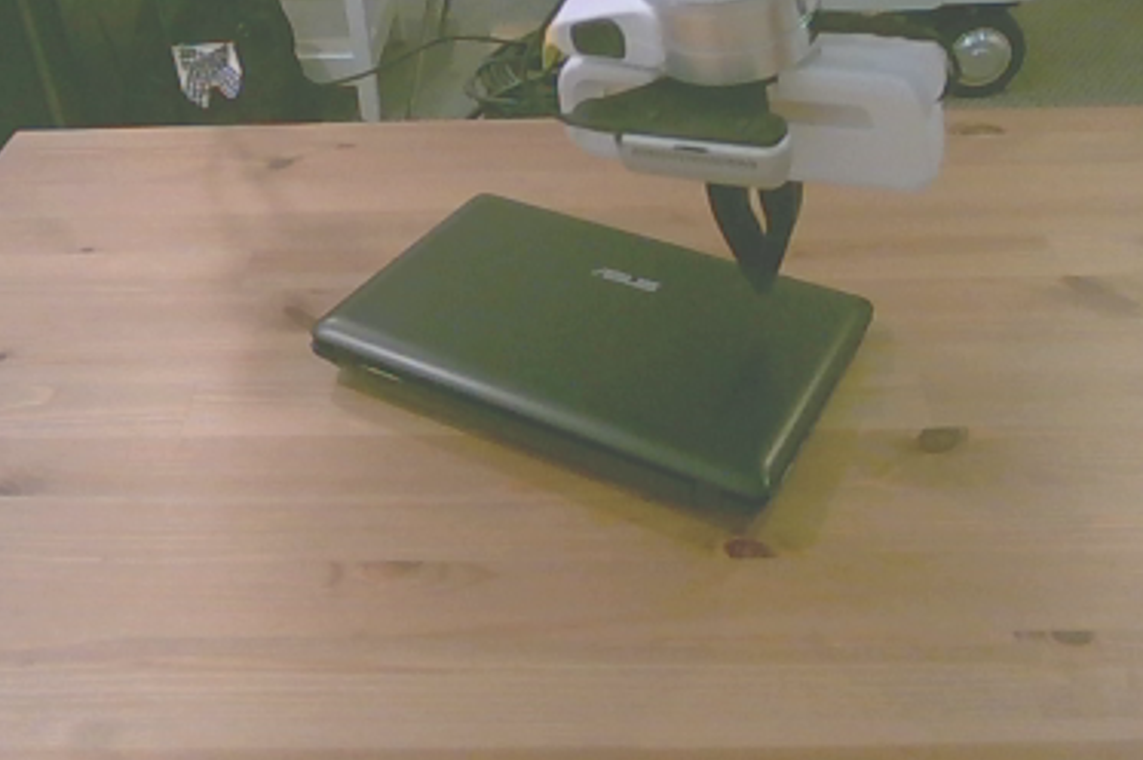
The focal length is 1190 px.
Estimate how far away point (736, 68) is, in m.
0.550
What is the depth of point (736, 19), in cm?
53.3
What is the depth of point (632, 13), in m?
0.561
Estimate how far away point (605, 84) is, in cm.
62.4
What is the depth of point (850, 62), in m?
0.555
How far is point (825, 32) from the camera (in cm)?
56.0
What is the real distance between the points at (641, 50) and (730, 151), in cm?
8.2
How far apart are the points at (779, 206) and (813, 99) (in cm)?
8.1
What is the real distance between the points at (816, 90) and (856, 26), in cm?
3.6
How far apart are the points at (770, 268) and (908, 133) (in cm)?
13.7
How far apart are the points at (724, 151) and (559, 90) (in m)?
0.092
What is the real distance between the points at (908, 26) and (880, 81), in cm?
2.8
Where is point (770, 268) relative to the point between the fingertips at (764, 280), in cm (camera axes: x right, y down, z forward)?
-0.1, -0.8, -2.5
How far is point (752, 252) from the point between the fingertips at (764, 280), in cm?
3.2
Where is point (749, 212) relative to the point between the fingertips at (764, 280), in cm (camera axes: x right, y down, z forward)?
-1.6, -4.0, -4.0
